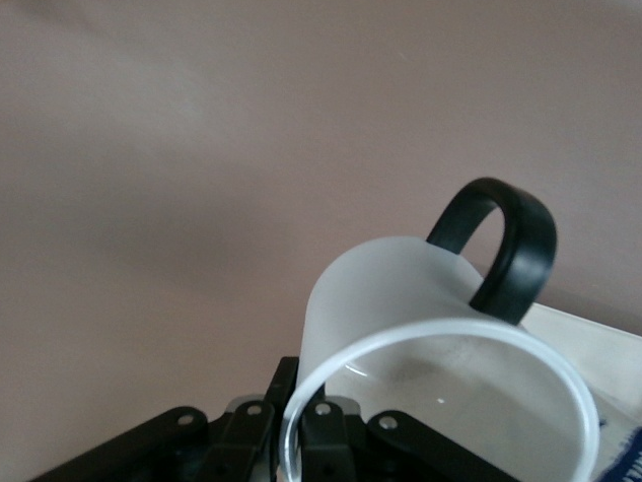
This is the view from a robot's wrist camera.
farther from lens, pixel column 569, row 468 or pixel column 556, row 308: pixel column 556, row 308
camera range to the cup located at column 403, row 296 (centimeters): 12
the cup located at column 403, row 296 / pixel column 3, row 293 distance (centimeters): 53
